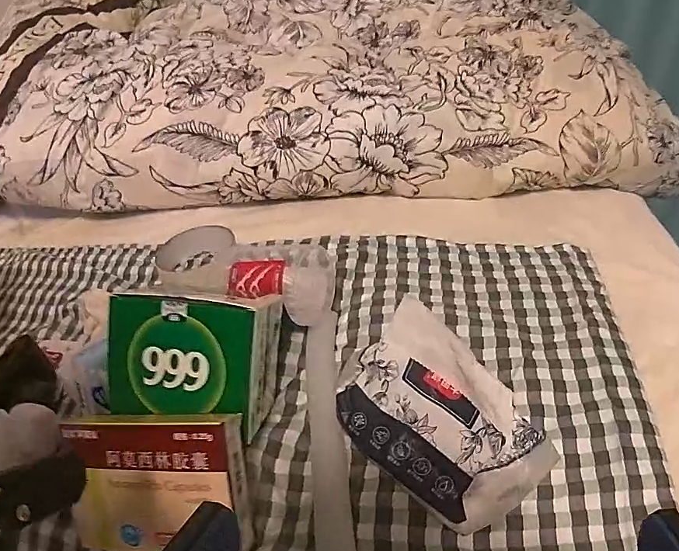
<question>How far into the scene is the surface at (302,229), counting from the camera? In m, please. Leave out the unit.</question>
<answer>0.519</answer>
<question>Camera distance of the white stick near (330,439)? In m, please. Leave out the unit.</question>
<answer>0.289</answer>
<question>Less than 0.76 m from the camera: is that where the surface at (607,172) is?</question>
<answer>yep</answer>
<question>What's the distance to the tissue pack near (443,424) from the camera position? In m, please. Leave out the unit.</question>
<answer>0.247</answer>
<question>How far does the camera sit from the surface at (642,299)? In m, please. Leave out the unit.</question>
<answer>0.377</answer>
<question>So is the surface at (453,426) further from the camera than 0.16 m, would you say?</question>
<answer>yep</answer>
